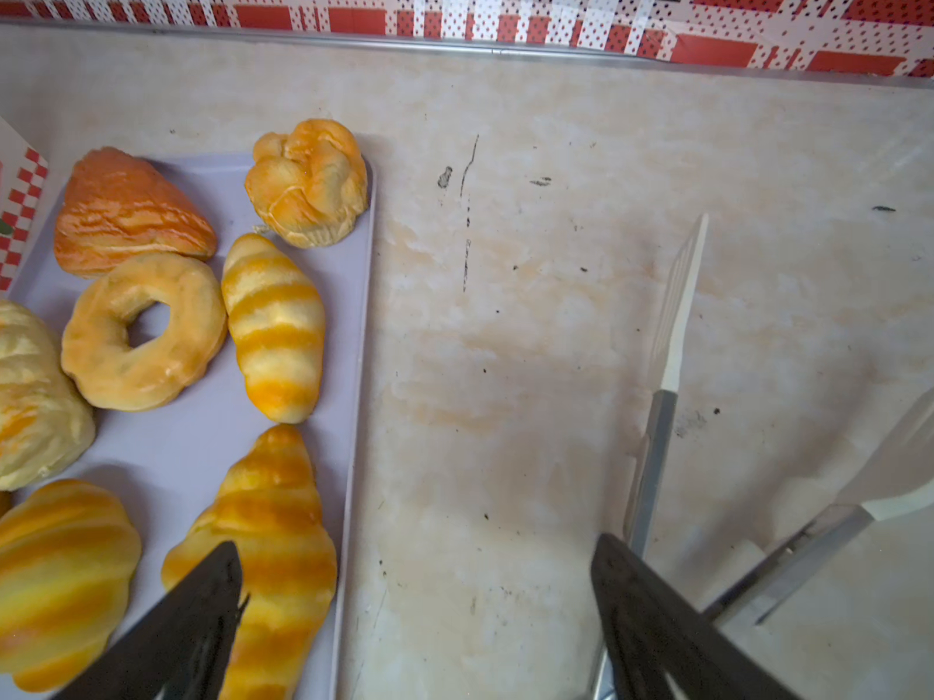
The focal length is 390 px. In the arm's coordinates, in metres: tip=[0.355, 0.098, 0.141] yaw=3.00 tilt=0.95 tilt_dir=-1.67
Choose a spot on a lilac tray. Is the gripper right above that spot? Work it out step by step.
Lilac tray: pixel (183, 448)
Where the gripper would land: (424, 561)
Gap right in the image ~ -0.148 m
Gap up in the image ~ 0.060 m
Image right, in the arm's axes = (cos(yaw), sin(yaw)) = (cos(3.00), sin(3.00)) = (-0.990, 0.141)
Image up, in the arm's axes = (-sin(yaw), cos(yaw)) = (-0.141, -0.990)
Move = gap right * image right + gap up * image up = -0.148 * (-0.990, 0.141) + 0.060 * (-0.141, -0.990) = (0.138, -0.080) m
Target = tip + move = (0.355, 0.098) + (0.138, -0.080) = (0.493, 0.018) m
Length of the move = sqrt(0.138**2 + (-0.080)**2) = 0.160 m
Lined up (within 0.02 m)? 0.160 >= 0.02, so no
